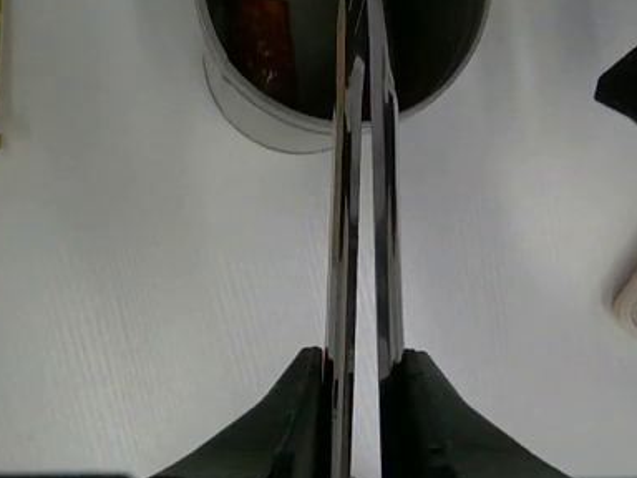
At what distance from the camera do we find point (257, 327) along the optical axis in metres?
0.388

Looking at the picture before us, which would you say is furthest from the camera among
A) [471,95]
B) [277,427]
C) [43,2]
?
[471,95]

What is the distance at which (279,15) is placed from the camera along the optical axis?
1.180ft

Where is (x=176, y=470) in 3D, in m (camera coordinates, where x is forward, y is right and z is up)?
(0.081, -0.018, -0.029)

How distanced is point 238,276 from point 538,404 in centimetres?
21.6

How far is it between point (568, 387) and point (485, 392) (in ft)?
0.199

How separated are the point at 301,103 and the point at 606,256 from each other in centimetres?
22.4

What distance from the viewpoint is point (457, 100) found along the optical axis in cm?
39.6

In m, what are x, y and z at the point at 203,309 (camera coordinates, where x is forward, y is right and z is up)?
(0.383, -0.067, -0.042)

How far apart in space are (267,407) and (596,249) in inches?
14.40

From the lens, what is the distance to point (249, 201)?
1.254 feet

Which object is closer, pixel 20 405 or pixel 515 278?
pixel 20 405

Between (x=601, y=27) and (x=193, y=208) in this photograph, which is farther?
(x=601, y=27)

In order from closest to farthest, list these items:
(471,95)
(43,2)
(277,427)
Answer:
(277,427) → (43,2) → (471,95)

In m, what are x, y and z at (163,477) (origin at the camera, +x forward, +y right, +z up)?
(0.077, -0.018, -0.028)

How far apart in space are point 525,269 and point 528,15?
0.520 feet

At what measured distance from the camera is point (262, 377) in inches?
15.36

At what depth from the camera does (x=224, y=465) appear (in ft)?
0.268

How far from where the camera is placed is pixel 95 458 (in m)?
0.379

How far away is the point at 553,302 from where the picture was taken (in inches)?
16.31

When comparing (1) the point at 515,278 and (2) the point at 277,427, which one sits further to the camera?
(1) the point at 515,278

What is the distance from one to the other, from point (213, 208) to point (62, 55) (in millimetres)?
112

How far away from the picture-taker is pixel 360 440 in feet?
1.315
